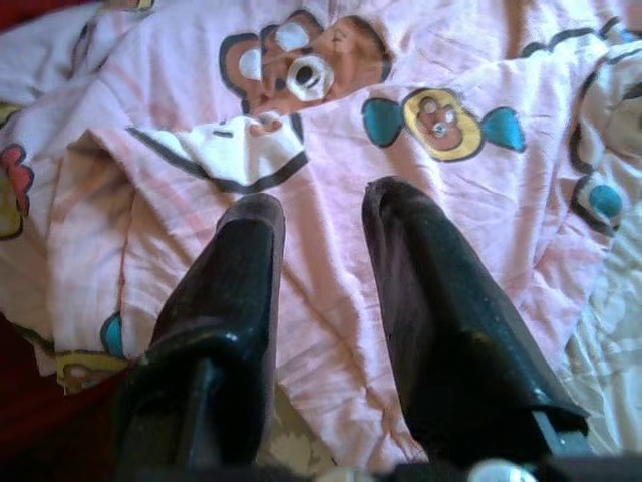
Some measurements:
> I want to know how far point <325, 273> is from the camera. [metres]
Approx. 0.296 m
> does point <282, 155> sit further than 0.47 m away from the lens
No
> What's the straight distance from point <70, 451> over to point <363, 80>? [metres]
Approx. 0.893 m
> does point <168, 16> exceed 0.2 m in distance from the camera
Yes
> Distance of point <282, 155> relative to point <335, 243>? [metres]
Approx. 0.083 m
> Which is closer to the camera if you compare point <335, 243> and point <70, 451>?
Point <335, 243>
